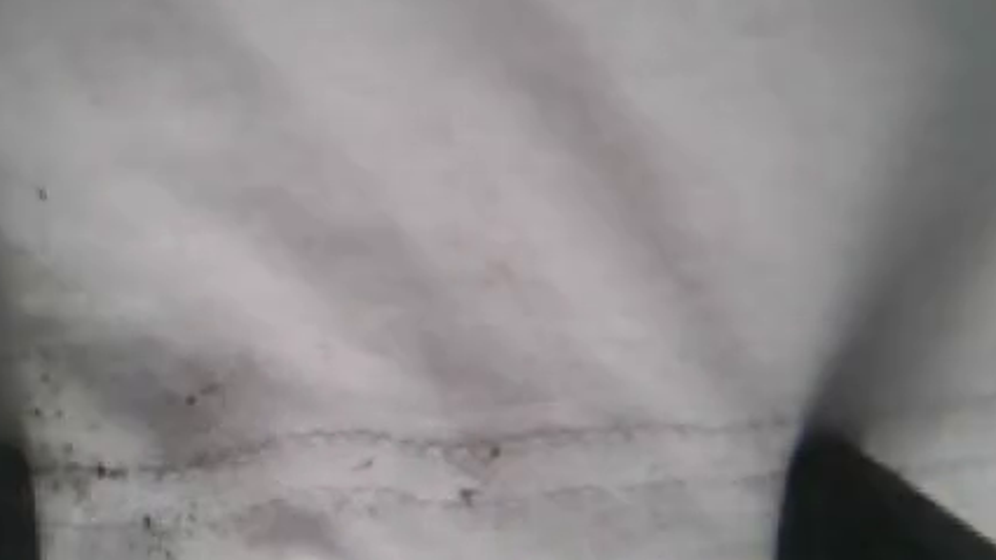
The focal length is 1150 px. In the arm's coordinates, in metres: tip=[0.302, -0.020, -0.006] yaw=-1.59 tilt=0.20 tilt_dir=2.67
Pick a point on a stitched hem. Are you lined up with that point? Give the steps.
Stitched hem: pixel (411, 444)
Spot straight below the gripper: (403, 488)
Offset right in the image: about 0.001 m
Offset up in the image: about 0.005 m
Image right, in the arm's axes = (cos(yaw), sin(yaw)) = (cos(-1.59), sin(-1.59)) = (-0.019, -1.000)
Image up, in the arm's axes = (-sin(yaw), cos(yaw)) = (1.000, -0.019)
Move = offset right * image right + offset up * image up = 0.001 * (-0.019, -1.000) + 0.005 * (1.000, -0.019) = (0.005, -0.001) m
New position = tip + move = (0.302, -0.020) + (0.005, -0.001) = (0.307, -0.021) m
Length of the move = sqrt(0.005^2 + (-0.001)^2) = 0.005 m
Lined up (within 0.02 m)? 0.005 < 0.02, so yes
